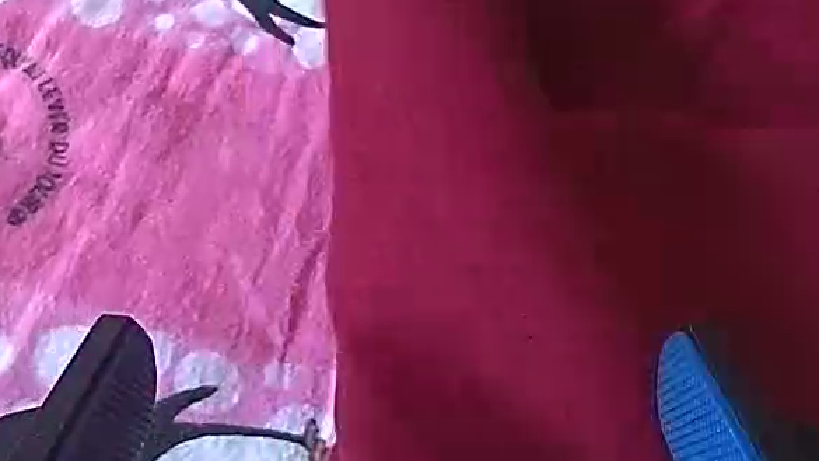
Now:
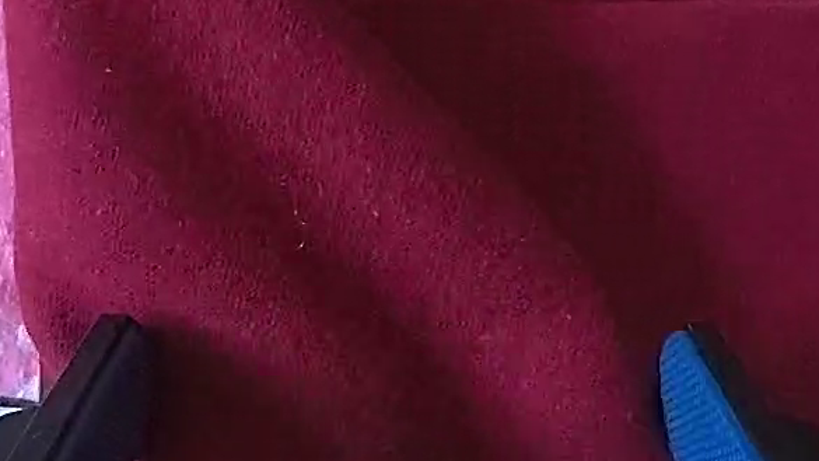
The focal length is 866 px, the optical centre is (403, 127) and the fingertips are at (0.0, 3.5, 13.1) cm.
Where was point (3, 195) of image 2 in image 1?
[246, 254]
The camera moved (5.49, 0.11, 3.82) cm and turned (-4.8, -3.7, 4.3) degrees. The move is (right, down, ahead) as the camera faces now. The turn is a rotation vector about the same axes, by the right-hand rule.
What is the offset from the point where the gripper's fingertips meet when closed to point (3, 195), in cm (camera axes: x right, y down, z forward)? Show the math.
In image 1: (246, 254)
Lens distortion: too large to triangulate
Depth by eye ≈ 15.1 cm
Right of the camera ≈ -7.6 cm
Down from the camera ≈ 1.3 cm
Offset = (right, down, depth) − fingertips = (-7.6, 1.3, 15.1) − (0.0, 3.5, 13.1) = (-7.6, -2.2, 2.0) cm
Between the fingers? no
